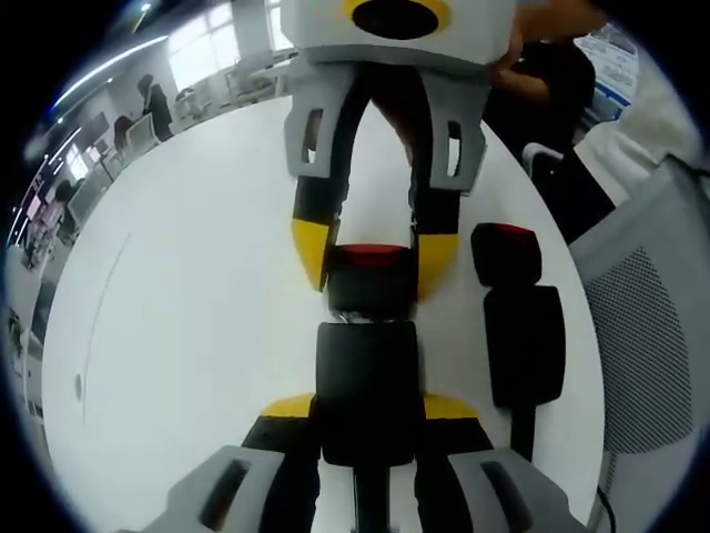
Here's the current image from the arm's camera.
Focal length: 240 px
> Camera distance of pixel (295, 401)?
91 mm.
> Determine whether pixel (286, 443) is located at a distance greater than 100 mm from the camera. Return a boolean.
False
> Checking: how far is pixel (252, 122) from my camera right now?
329 mm.
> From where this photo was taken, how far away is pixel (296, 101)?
86 mm.
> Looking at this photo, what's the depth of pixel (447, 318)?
146 mm.
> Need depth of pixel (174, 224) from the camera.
201 mm.
